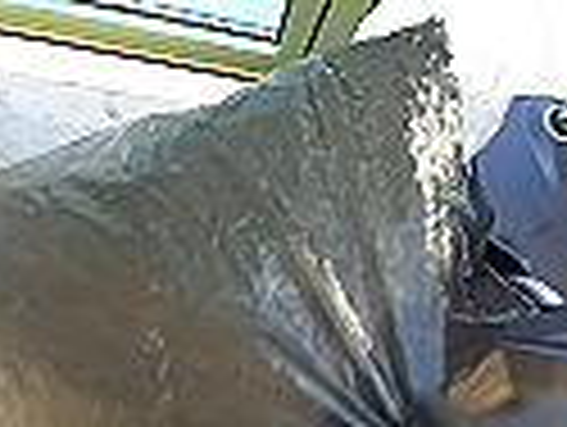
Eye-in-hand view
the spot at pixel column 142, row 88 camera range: 75.1 cm
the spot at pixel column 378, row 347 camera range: 11.9 cm
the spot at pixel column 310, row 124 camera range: 14.0 cm
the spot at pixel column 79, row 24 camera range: 75.2 cm
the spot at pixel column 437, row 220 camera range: 13.0 cm
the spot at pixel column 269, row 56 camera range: 80.8 cm
